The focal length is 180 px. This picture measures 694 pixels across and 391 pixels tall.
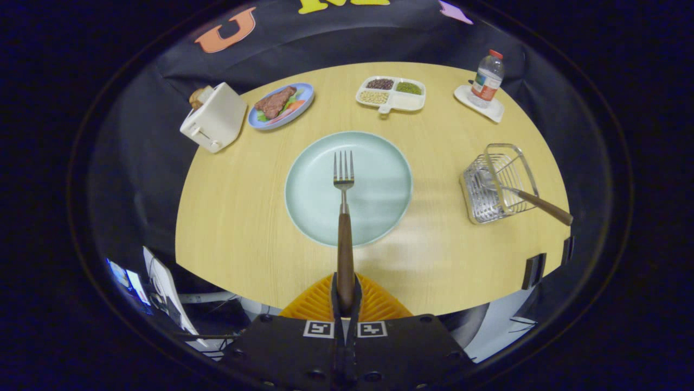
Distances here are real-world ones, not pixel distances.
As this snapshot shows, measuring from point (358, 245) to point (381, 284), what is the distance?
0.260 ft

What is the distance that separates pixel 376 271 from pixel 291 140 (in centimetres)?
33.6

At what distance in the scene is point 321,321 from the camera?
7.0 centimetres

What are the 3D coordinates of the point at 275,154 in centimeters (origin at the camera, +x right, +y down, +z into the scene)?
(-16.4, -11.1, 34.0)

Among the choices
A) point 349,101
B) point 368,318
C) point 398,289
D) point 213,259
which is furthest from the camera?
point 349,101

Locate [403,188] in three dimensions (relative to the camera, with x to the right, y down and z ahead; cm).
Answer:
(7.7, -1.9, 25.4)

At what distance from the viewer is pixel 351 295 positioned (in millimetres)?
100

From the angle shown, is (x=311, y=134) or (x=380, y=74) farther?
(x=380, y=74)

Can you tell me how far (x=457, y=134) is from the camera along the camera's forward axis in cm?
28.1

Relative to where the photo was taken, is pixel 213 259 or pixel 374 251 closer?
pixel 374 251

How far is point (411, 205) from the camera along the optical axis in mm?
257

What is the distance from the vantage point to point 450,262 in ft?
0.706

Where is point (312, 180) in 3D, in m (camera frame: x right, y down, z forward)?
(-0.068, -0.038, 0.292)

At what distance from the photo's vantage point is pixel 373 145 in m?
0.285

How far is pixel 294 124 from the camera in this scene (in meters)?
0.367

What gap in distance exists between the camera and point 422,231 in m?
0.240

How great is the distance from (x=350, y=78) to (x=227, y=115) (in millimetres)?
382

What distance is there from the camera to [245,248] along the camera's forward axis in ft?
0.894

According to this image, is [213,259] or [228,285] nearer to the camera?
[228,285]

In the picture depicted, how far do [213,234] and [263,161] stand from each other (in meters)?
0.227

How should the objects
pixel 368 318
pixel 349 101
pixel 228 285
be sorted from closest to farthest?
pixel 368 318, pixel 228 285, pixel 349 101

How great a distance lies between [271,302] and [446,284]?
29.0 centimetres

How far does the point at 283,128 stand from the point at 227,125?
170 mm
